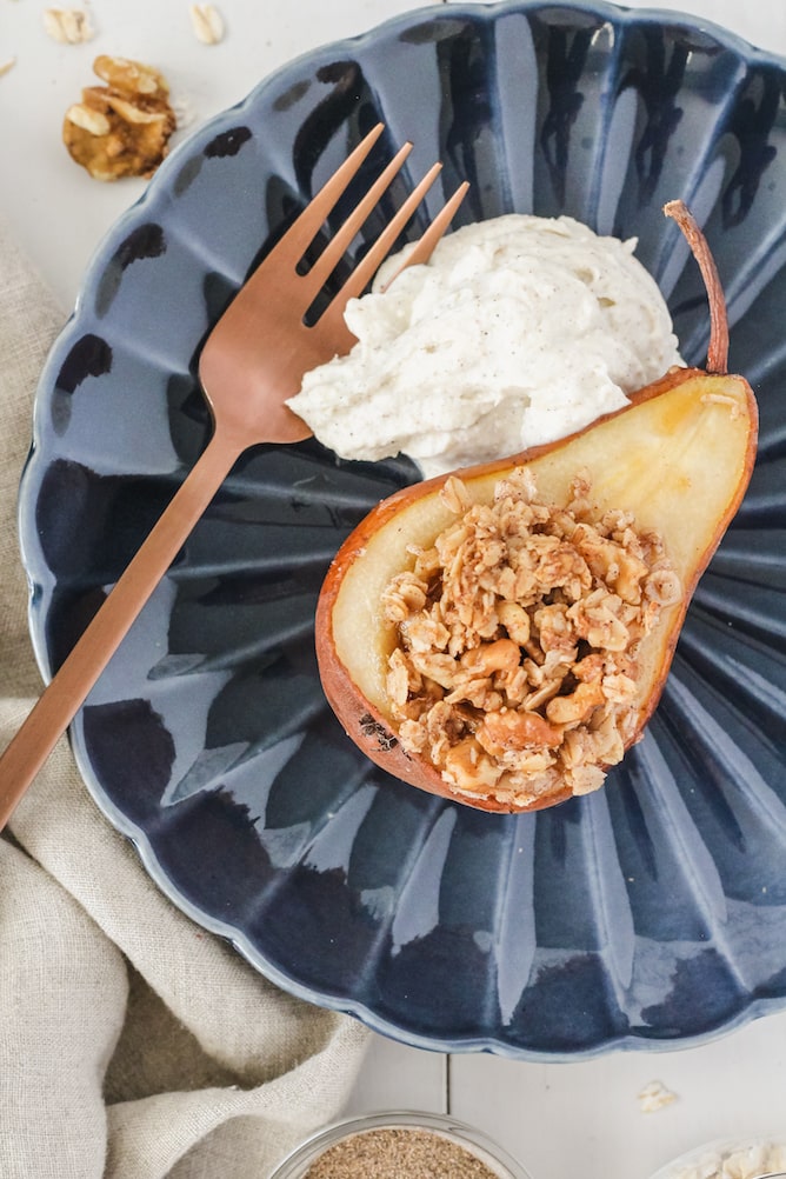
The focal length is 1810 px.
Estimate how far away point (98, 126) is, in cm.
38.7
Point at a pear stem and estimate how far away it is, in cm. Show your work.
Location: (710, 284)
Edge pixels: (684, 201), (727, 372)
Span in pixels = √((727 − 684)² + (372 − 201)²) = 176 px
Physical span ≈ 3.4 cm
Distance from the camera = focal length × physical span / span in pixels = 1810 × 3.4 / 176 = 35.0 cm
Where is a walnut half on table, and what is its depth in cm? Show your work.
Location: (120, 120)
Edge pixels: (100, 179), (140, 62)
Span in pixels = √((140 − 100)² + (179 − 62)²) = 124 px
Physical span ≈ 2.7 cm
Distance from the camera = focal length × physical span / span in pixels = 1810 × 2.7 / 124 = 39.4 cm
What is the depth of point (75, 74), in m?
0.396
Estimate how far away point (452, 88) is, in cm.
37.6
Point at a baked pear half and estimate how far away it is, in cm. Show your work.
Location: (538, 592)
Edge pixels: (377, 761), (740, 380)
Span in pixels = √((740 − 377)² + (761 − 380)²) = 526 px
Physical span ≈ 9.9 cm
Distance from the camera = focal length × physical span / span in pixels = 1810 × 9.9 / 526 = 34.1 cm
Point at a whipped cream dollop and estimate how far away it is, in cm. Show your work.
Location: (491, 345)
Edge pixels: (295, 412), (657, 287)
Span in pixels = √((657 − 295)² + (412 − 287)²) = 383 px
Physical span ≈ 7.6 cm
Distance from the camera = focal length × physical span / span in pixels = 1810 × 7.6 / 383 = 35.9 cm
